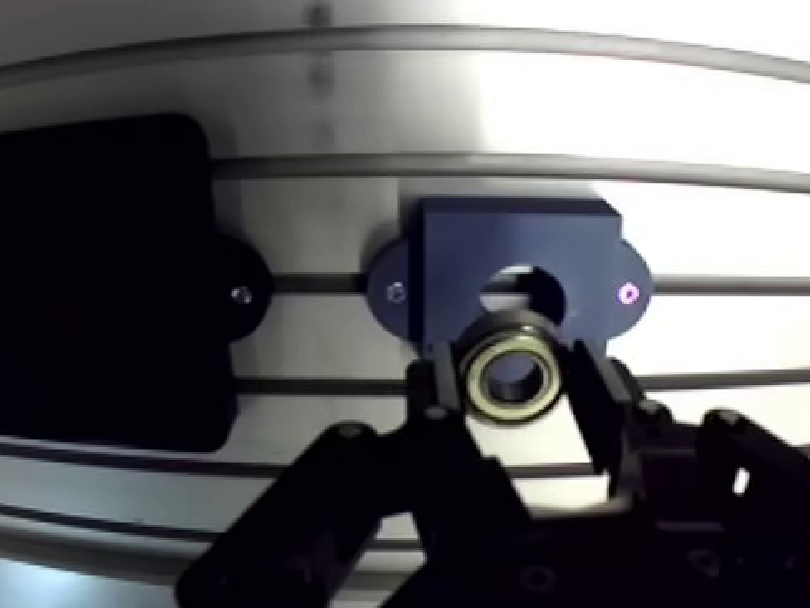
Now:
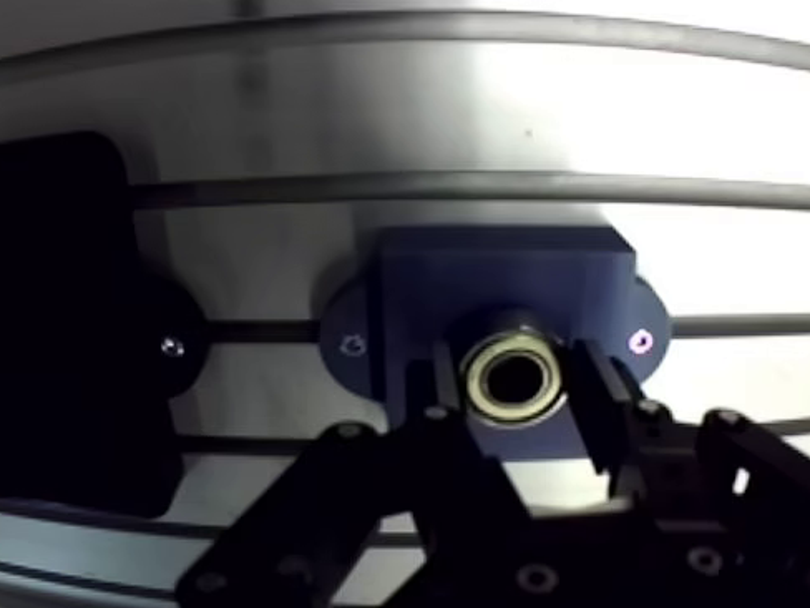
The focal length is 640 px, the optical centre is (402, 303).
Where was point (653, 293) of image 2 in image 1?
[636, 254]
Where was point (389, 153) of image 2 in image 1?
[427, 137]
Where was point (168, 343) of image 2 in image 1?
[236, 291]
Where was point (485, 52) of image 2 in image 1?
[503, 59]
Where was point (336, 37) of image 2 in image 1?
[387, 44]
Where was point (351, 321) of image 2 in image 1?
[394, 272]
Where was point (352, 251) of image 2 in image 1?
[395, 216]
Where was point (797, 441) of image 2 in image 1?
[766, 391]
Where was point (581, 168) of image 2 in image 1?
[577, 153]
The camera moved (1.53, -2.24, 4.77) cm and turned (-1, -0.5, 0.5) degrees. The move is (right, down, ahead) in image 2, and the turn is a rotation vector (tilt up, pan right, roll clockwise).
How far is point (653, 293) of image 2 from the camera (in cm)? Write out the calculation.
In image 1: (636, 254)
Lens distortion: too large to triangulate
Estimated depth ≈ 19.8 cm
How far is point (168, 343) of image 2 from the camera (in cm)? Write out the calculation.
In image 1: (236, 291)
Lens distortion: too large to triangulate
Estimated depth ≈ 20.8 cm
